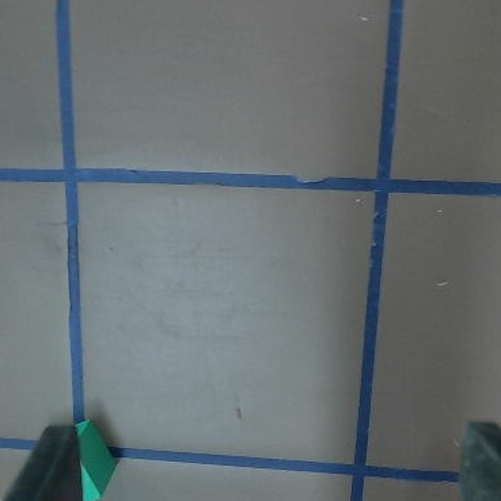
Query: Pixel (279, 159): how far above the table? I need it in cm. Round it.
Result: Its height is 0 cm.
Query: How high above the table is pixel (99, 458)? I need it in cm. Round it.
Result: It's 2 cm up.
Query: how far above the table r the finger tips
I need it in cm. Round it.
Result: The drop is 34 cm.
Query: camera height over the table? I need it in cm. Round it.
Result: It's 49 cm up.
